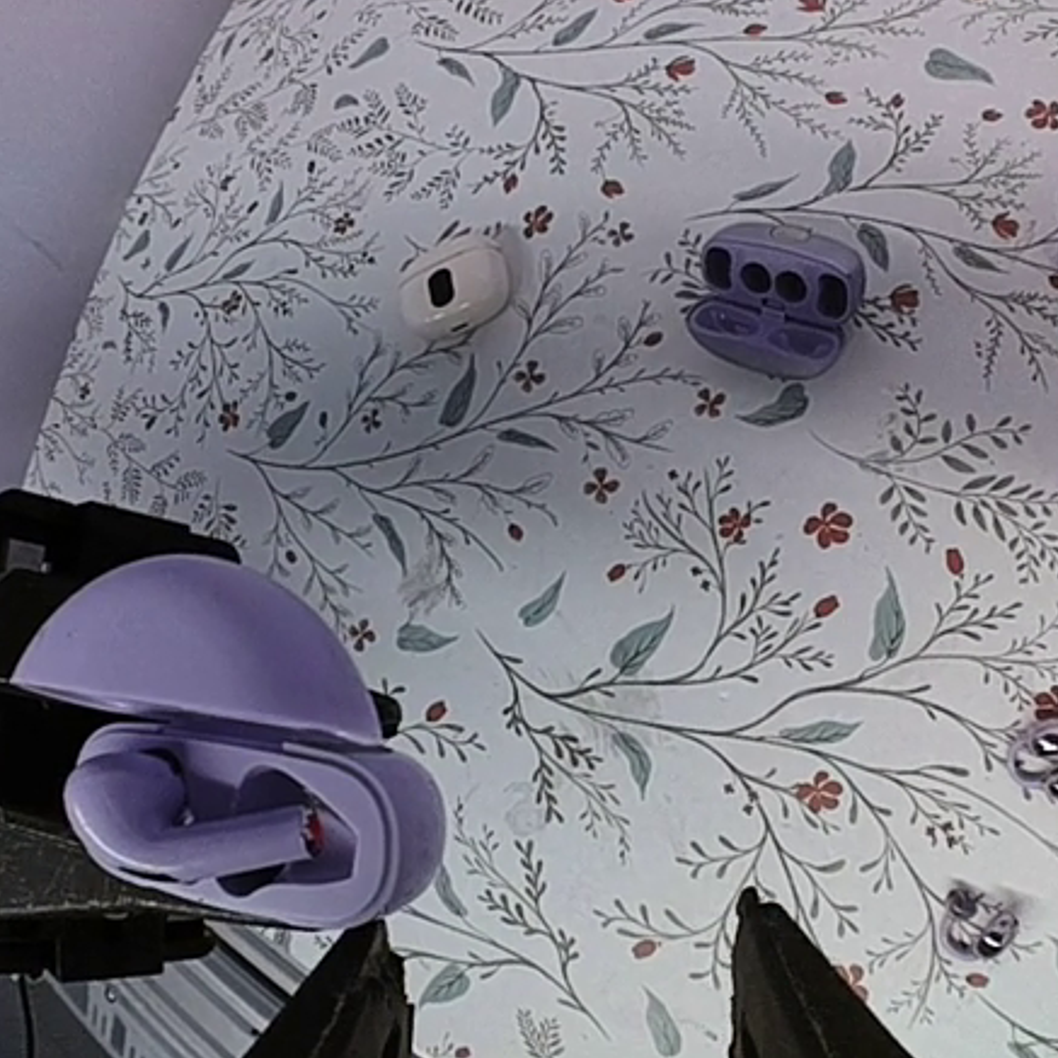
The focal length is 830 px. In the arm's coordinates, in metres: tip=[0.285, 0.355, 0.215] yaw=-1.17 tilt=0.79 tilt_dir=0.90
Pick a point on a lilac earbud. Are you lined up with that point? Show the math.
Lilac earbud: pixel (129, 809)
Going straight down, the gripper lands at: (821, 788)
Error right in the image ≈ -0.039 m
Error up in the image ≈ 0.018 m (measured parallel to the ground, though from here the point appears below the landing spot)
Image right, in the arm's axes = (cos(yaw), sin(yaw)) = (cos(-1.17), sin(-1.17)) = (0.390, -0.921)
Image up, in the arm's axes = (-sin(yaw), cos(yaw)) = (0.921, 0.390)
Move = error right × image right + error up × image up = -0.039 × (0.390, -0.921) + 0.018 × (0.921, 0.390) = (0.001, 0.043) m
Target = tip + move = (0.285, 0.355) + (0.001, 0.043) = (0.286, 0.398) m
Length of the move = √(0.001² + 0.043²) = 0.043 m
Lined up (within 0.02 m)? 0.043 ≥ 0.02, so no
